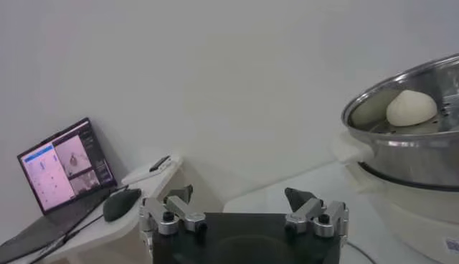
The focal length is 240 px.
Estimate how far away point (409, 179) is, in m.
0.294
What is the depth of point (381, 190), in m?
0.348
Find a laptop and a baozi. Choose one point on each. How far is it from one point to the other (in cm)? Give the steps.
Laptop: pixel (61, 168), depth ≈ 83.1 cm
Baozi: pixel (410, 108), depth ≈ 40.6 cm
Gap in the image plane ≈ 93.1 cm
Depth gap = 83.1 − 40.6 = 42.5 cm
Total distance = √(gap in the image plane² + depth gap²) = √(93.1² + 42.5²) = 102.3 cm
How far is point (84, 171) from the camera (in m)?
0.810
